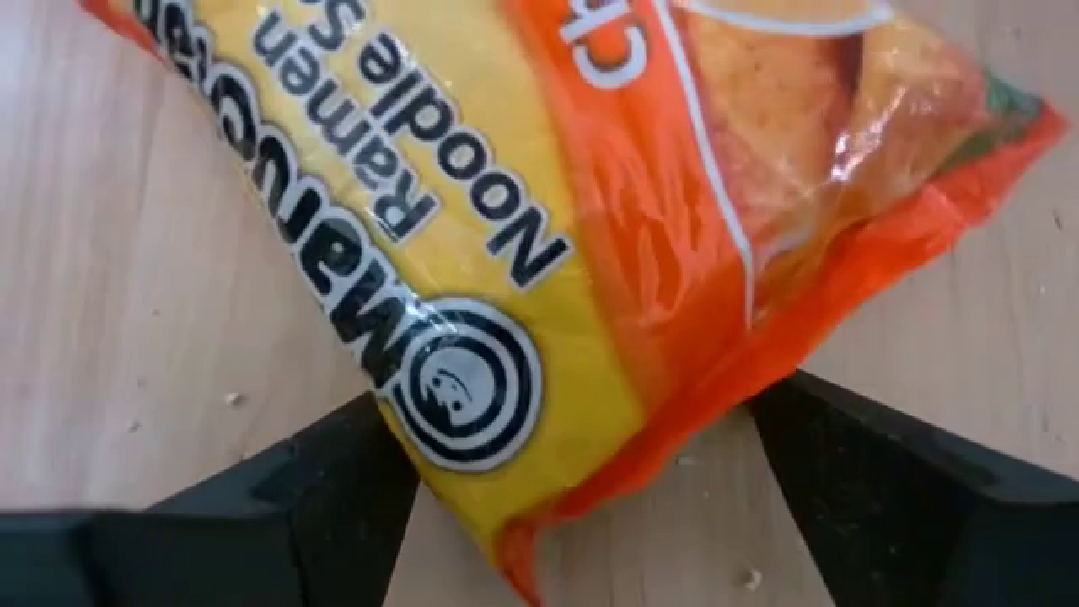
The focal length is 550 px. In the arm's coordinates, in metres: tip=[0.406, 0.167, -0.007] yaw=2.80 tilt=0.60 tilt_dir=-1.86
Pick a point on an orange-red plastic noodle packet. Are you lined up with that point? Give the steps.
Orange-red plastic noodle packet: at (597, 193)
Where the gripper would land if lowered vertically: (591, 398)
Error right in the image: about -0.001 m
Error up in the image: about 0.024 m
Image right, in the arm's axes = (cos(yaw), sin(yaw)) = (cos(2.80), sin(2.80)) = (-0.942, 0.335)
Image up, in the arm's axes = (-sin(yaw), cos(yaw)) = (-0.335, -0.942)
Move = error right * image right + error up * image up = -0.001 * (-0.942, 0.335) + 0.024 * (-0.335, -0.942) = (-0.007, -0.023) m
Goal = tip + move = (0.406, 0.167) + (-0.007, -0.023) = (0.399, 0.144) m
Length of the move = sqrt((-0.007)^2 + (-0.023)^2) = 0.024 m
Lined up (within 0.02 m)? 0.024 >= 0.02, so no
